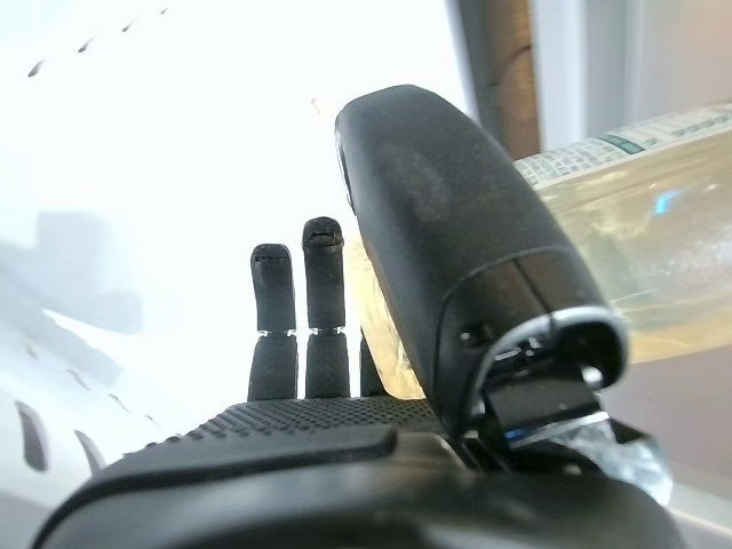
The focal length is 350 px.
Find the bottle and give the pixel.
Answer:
(641, 240)

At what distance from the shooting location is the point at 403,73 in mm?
313
